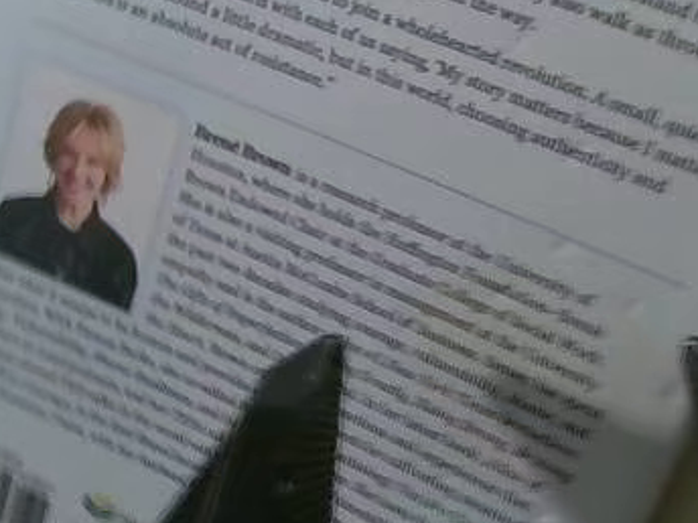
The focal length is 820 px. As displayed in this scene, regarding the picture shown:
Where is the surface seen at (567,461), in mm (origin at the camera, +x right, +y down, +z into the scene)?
(34, 31, 126)

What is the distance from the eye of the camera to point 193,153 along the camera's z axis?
0.146 meters

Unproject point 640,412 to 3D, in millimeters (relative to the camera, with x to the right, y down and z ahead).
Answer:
(43, 22, 120)

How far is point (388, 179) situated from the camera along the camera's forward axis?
13.0cm

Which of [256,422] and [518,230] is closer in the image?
[256,422]

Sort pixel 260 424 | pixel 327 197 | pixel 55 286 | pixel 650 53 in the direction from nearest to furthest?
pixel 260 424 → pixel 650 53 → pixel 327 197 → pixel 55 286

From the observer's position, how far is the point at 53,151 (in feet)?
0.523

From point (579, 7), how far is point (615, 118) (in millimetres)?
16

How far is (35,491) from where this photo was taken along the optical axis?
0.173 meters

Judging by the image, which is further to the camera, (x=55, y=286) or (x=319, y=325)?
(x=55, y=286)

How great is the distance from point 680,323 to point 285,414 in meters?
0.060

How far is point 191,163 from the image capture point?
0.146 m

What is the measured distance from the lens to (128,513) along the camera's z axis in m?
0.163

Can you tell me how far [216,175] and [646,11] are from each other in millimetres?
74

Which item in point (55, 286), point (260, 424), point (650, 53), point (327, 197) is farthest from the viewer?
point (55, 286)

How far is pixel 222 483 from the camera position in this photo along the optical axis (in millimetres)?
81

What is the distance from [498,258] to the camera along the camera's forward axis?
12.5 centimetres

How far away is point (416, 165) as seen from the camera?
0.128 metres

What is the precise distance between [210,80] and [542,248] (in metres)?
0.062

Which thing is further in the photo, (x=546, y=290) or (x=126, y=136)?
(x=126, y=136)

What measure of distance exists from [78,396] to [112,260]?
28 millimetres

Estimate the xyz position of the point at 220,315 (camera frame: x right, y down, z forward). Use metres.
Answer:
(-0.022, 0.009, 0.148)
